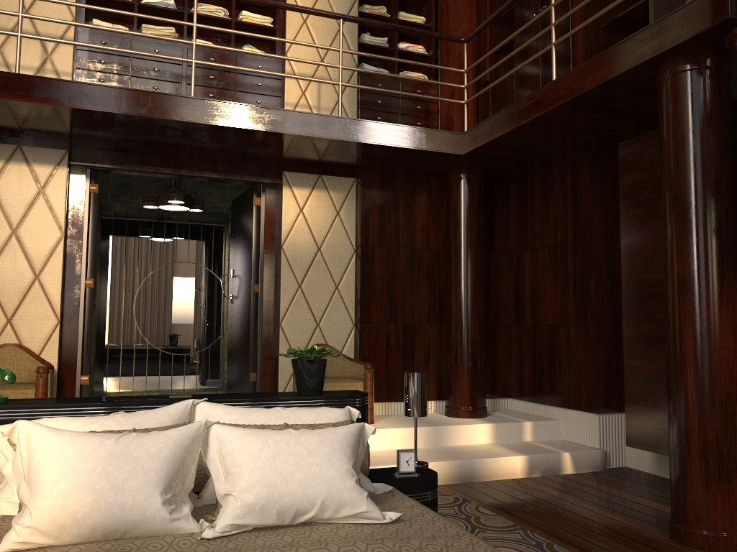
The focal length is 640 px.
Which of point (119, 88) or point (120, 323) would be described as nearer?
point (119, 88)

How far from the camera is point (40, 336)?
4.22 meters

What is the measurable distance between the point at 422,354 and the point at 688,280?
8.27 feet

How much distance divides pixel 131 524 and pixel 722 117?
113 inches

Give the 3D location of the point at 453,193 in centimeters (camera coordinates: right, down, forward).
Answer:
(66, -64, 497)

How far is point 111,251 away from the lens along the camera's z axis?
244 inches

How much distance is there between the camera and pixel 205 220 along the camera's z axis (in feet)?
21.5

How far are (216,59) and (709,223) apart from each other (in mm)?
3621

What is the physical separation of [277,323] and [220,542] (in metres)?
3.27

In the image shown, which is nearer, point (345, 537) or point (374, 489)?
point (345, 537)

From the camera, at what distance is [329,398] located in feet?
8.49

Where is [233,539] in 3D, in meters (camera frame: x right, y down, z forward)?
(-0.35, 0.68, 1.66)

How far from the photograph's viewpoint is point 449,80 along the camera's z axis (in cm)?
554

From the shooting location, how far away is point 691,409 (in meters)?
2.81

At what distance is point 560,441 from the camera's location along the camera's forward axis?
15.2ft

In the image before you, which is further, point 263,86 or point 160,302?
point 160,302

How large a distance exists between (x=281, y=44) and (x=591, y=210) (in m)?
2.72

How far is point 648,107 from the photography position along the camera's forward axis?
3613 mm

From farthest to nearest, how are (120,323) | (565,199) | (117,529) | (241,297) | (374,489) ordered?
(120,323), (241,297), (565,199), (374,489), (117,529)

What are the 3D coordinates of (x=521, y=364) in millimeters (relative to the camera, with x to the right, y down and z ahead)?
(1249, 720, 5214)

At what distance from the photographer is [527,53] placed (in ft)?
16.3

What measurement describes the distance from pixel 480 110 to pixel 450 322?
1.98m

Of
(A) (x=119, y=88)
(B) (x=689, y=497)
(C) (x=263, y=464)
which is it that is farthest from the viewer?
(A) (x=119, y=88)
